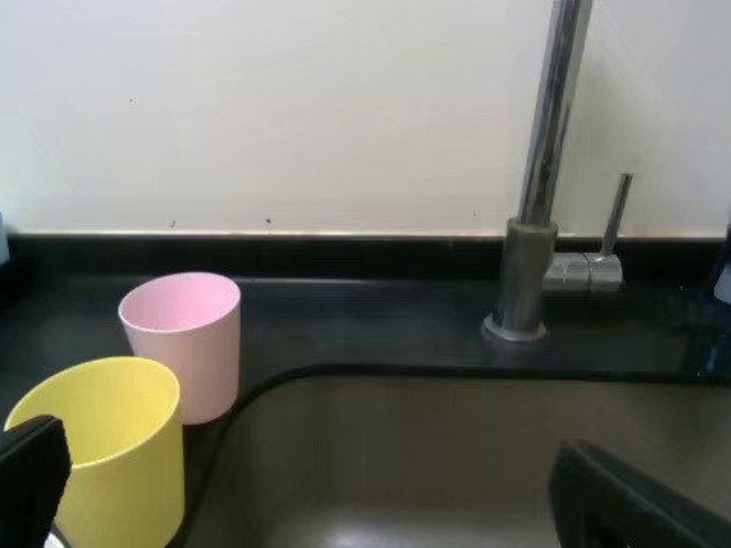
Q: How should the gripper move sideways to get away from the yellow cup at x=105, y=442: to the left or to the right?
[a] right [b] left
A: [a]
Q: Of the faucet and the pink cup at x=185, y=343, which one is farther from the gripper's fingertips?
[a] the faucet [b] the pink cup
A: [a]
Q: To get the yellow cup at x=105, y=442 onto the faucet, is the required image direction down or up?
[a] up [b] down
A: [a]
